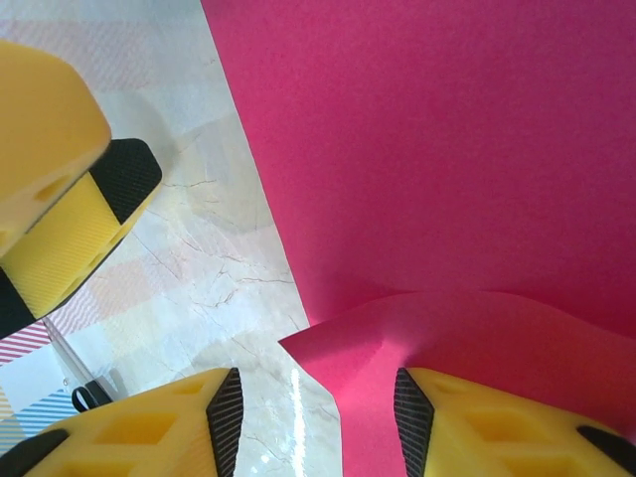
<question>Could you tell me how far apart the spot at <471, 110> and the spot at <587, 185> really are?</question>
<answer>20 millimetres</answer>
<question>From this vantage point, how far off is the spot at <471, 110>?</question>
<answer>62 millimetres</answer>
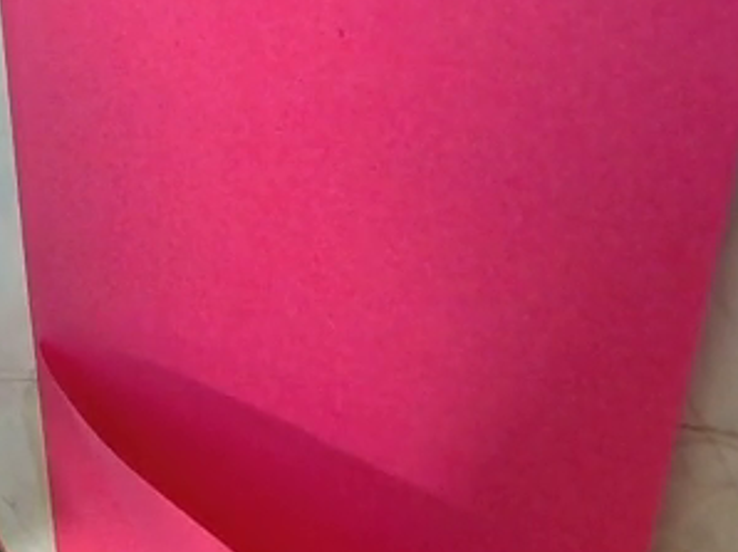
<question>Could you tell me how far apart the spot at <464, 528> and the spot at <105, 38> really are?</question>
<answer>69 millimetres</answer>
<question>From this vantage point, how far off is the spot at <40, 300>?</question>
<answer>139 millimetres</answer>
